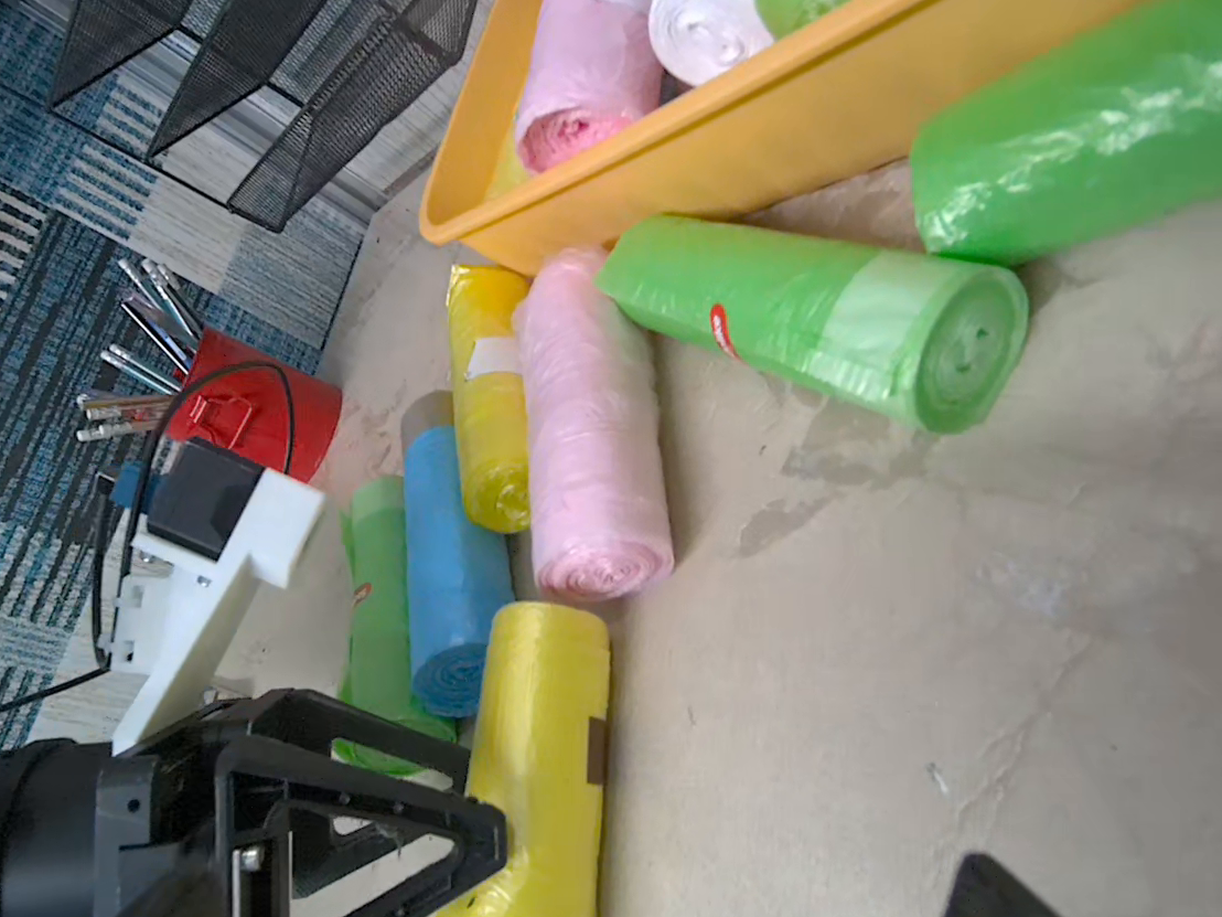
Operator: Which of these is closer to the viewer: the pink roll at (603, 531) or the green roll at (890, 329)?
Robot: the green roll
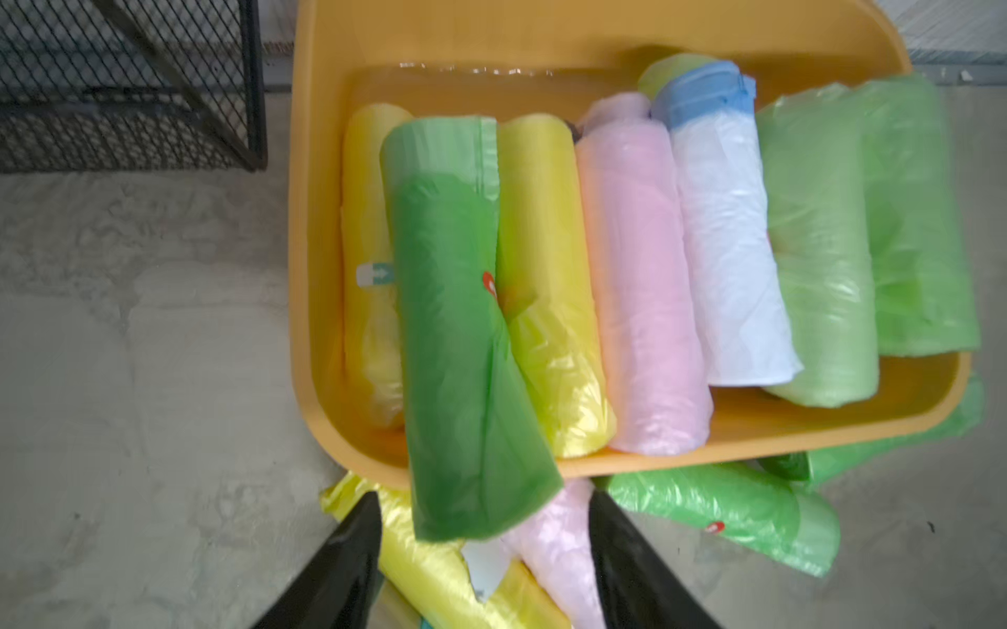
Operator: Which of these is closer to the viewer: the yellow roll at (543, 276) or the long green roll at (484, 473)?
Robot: the long green roll
